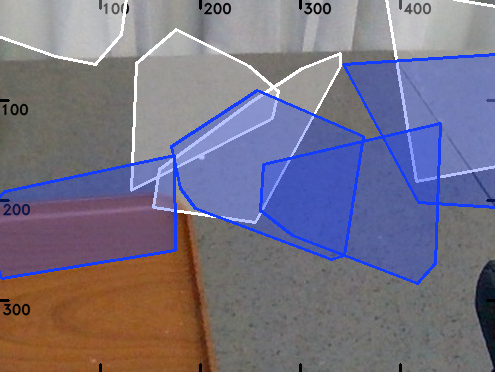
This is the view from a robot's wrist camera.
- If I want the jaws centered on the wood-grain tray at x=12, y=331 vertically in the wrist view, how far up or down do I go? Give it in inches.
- 8.7 inches down
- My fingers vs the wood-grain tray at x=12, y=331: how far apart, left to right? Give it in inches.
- 4.8 inches to the left
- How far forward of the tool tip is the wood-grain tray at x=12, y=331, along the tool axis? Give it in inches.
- 7.4 inches
